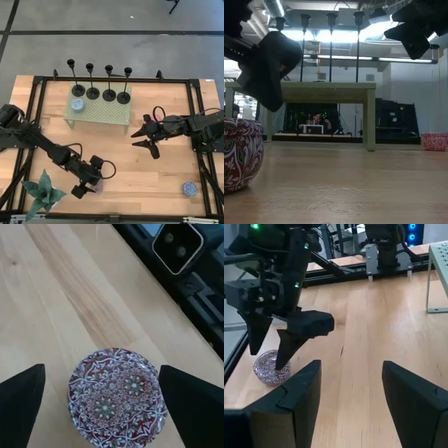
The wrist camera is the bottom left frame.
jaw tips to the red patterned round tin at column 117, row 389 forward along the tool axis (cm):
0.8
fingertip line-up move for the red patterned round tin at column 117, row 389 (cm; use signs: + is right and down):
1.1, 1.6
